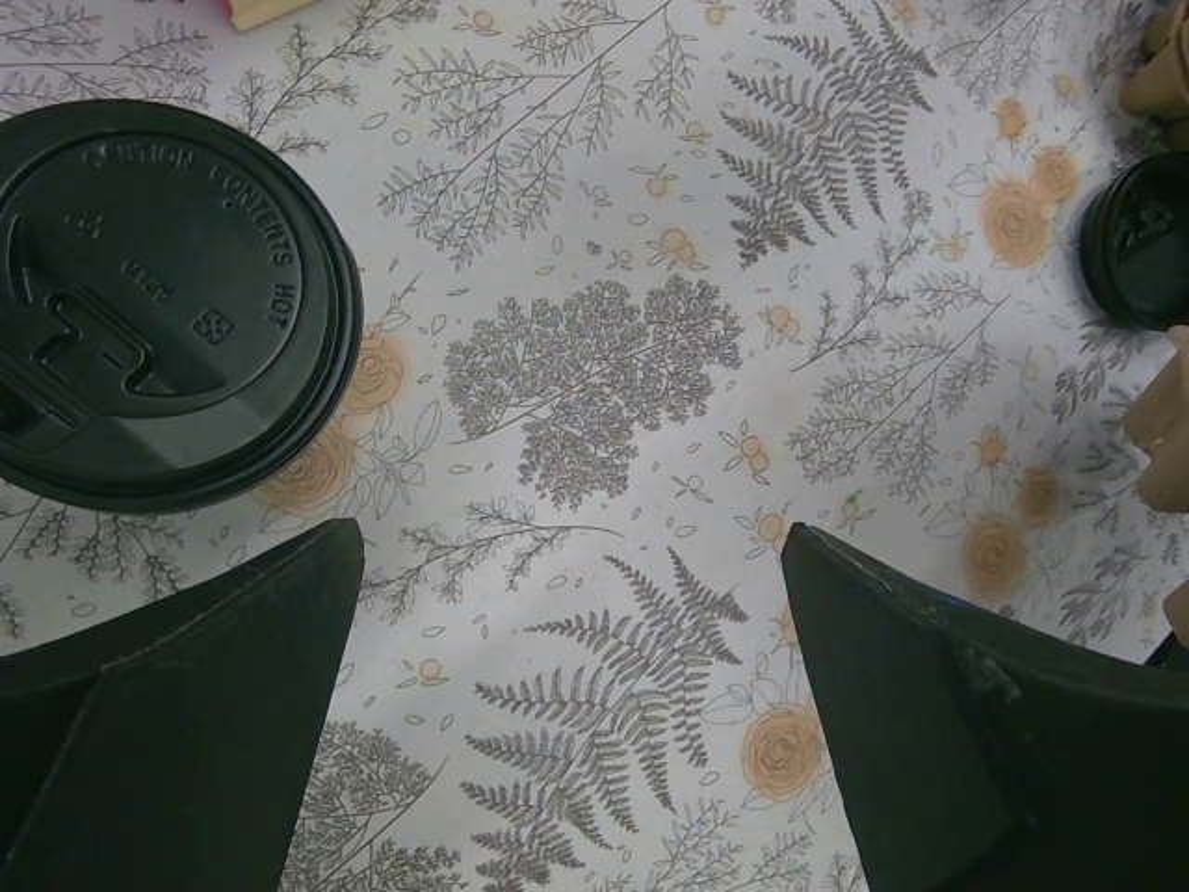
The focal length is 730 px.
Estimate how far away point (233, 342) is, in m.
0.153
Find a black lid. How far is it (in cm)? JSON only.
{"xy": [182, 301], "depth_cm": 15.2}
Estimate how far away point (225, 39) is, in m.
0.265
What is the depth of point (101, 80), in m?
0.252
